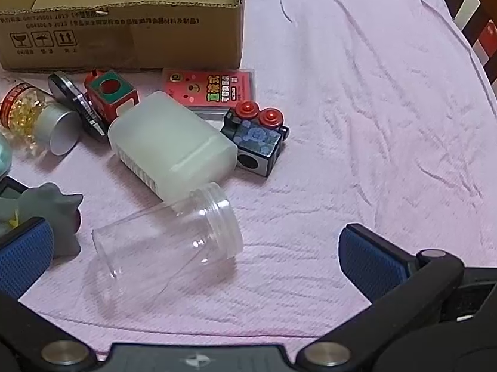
Question: what's the camera-frame offset from the capsule bottle at 28,109 to the empty cardboard box at 117,41 (left/right, up/down, forward/back)?
A. right: 68 millimetres / down: 64 millimetres / forward: 49 millimetres
B. left: 68 millimetres / down: 64 millimetres / forward: 49 millimetres
C. right: 68 millimetres / up: 64 millimetres / forward: 49 millimetres
D. left: 68 millimetres / up: 64 millimetres / forward: 49 millimetres
Answer: C

Question: Hey, quick question: would the black block toy be narrow enough for the gripper if the fingers open to 30 millimetres?
A. No
B. Yes
Answer: A

Question: To get to the black block toy in this view, which way must the white plastic bottle at 174,148 slide, left or right?
A. left
B. right
Answer: B

